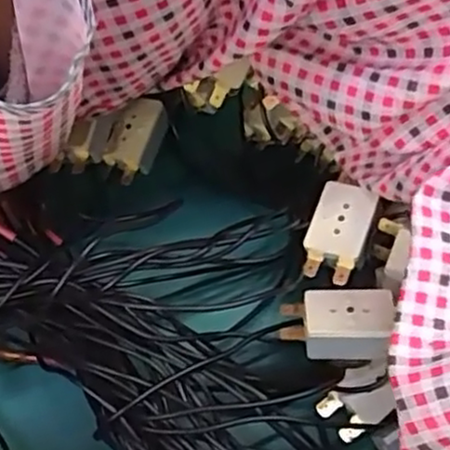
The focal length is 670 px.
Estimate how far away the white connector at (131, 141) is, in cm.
36.5
